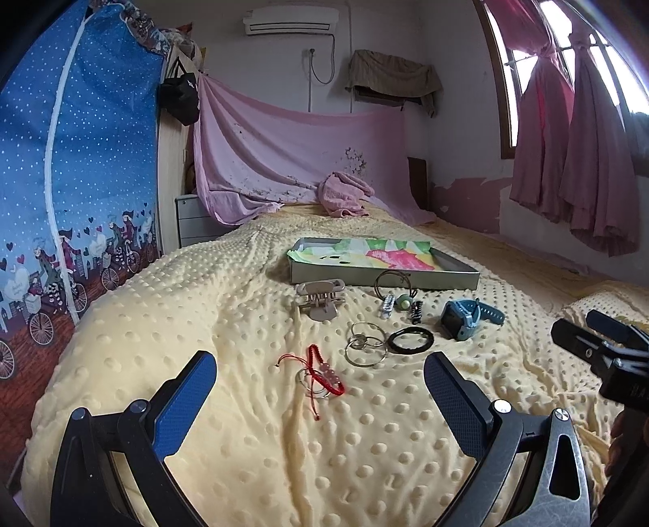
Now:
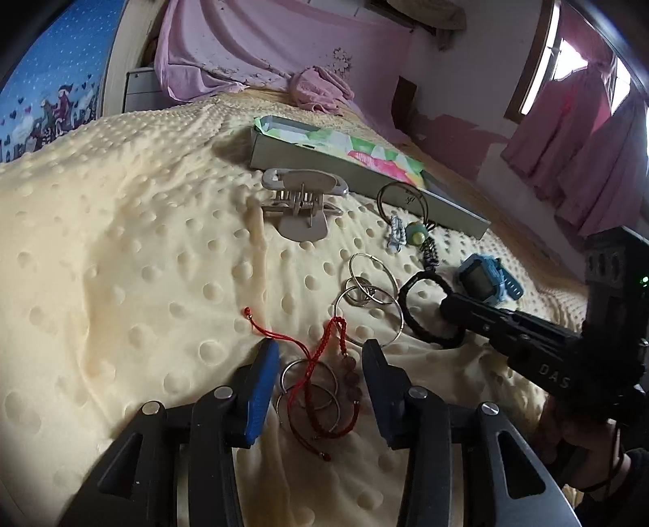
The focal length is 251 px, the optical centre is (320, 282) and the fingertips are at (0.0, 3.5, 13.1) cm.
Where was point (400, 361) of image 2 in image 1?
[379, 372]
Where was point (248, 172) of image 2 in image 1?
[291, 286]
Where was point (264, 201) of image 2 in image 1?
[301, 302]
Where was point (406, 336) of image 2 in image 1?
[387, 359]
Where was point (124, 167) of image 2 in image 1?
[216, 289]
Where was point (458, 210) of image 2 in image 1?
[446, 274]
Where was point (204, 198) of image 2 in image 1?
[266, 304]
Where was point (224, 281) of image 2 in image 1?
[280, 341]
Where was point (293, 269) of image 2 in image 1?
[317, 334]
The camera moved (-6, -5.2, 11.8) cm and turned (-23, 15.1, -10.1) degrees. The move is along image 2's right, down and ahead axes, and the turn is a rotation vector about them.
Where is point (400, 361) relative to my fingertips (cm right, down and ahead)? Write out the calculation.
Match in image 1: (379, 372)
Lens distortion: small
Corrected for the turn = (379, 372) rotated by (23, -15.1, 10.1) degrees = (303, 269)
Shift in x = 303 - 400 = -97 px
Pixels from centre = 303 - 320 = -17 px
Depth = (focal length * move right - pixels from centre * move ahead) / shift = (251 * (-6) - (-17) * 11.8) / (-97) = (-1506 - (-200.6)) / (-97) = -1305.4 / (-97) = 13.5 cm
Right of the camera: about 4.7 cm
Down from the camera: about 4.6 cm
Offset = (right, down, depth) - fingertips = (4.7, 4.6, 13.5) - (0.0, 3.5, 13.1) = (4.7, 1.1, 0.4) cm
Is that point where the fingertips would close? maybe
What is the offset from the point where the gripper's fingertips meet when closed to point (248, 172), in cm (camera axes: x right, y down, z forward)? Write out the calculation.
Match in image 1: (291, 286)
Lens distortion: too large to triangulate
Depth: about 21.8 cm
Right of the camera: about -7.0 cm
Down from the camera: about -10.6 cm
Offset = (right, down, depth) - fingertips = (-7.0, -10.6, 21.8) - (0.0, 3.5, 13.1) = (-7.0, -14.1, 8.7) cm
Is that point where the fingertips would close? no
